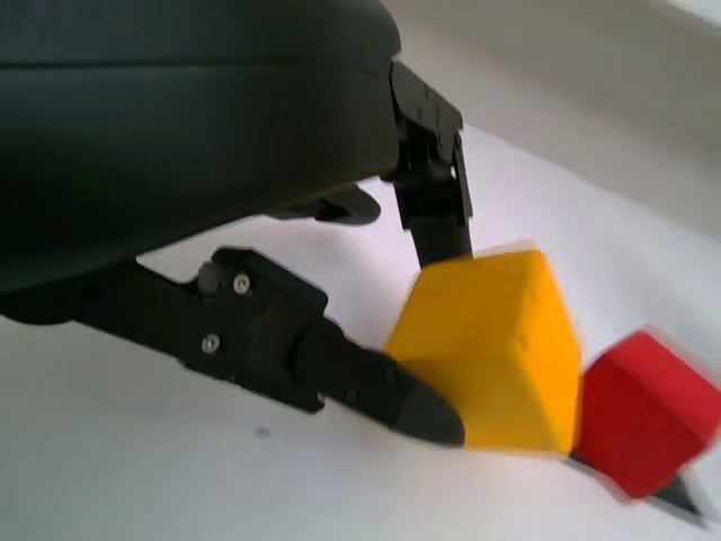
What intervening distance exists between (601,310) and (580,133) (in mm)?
329

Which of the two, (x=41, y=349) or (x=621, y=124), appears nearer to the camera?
(x=41, y=349)

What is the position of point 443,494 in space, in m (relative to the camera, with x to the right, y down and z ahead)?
(0.028, 0.076, 0.147)

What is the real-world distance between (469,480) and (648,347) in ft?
0.30

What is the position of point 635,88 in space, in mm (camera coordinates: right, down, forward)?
(302, -195, 480)

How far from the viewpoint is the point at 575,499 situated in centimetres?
16.2

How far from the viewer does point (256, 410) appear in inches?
5.70

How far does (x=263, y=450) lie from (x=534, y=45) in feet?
1.66

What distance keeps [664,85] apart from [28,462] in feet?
1.97

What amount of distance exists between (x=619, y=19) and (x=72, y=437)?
56.5cm

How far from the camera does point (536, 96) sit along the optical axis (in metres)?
0.51

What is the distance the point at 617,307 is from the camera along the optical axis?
0.28m

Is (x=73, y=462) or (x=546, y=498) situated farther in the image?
(x=546, y=498)

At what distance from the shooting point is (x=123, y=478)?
0.12 metres

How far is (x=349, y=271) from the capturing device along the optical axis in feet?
0.70

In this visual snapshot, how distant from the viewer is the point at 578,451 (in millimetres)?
180

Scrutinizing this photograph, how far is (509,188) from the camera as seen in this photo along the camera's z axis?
0.36 metres

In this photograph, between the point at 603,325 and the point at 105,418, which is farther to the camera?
the point at 603,325

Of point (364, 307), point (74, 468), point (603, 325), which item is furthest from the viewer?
point (603, 325)

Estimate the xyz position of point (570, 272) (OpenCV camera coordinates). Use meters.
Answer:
(0.138, 0.004, 0.289)

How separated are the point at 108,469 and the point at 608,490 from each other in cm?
17.5

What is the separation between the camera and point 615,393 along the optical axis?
0.17 m

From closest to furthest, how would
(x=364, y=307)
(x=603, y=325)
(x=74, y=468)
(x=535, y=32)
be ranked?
(x=74, y=468) < (x=364, y=307) < (x=603, y=325) < (x=535, y=32)
